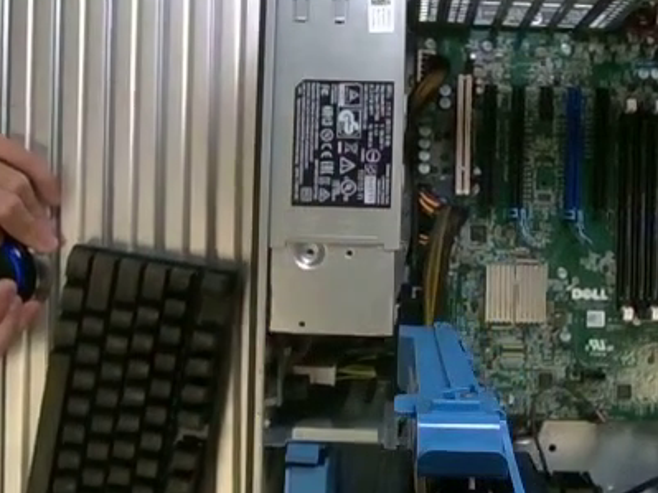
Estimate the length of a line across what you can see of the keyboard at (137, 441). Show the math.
Real size ≈ 12.1 cm
Edges: (41, 424), (211, 454)
Size in the image = sqrt((211 - 41)^2 + (454 - 424)^2) = 173 px
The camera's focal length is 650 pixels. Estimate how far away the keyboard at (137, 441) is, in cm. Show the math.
Distance = focal length * real size / size in the image = 650 * 12.1 / 173 = 45.5 cm
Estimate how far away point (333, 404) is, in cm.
37.9
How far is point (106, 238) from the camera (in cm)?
49.5
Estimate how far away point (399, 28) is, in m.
0.331
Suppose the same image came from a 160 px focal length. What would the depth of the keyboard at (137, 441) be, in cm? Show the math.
Distance = focal length * real size / size in the image = 160 * 12.1 / 173 = 11.2 cm
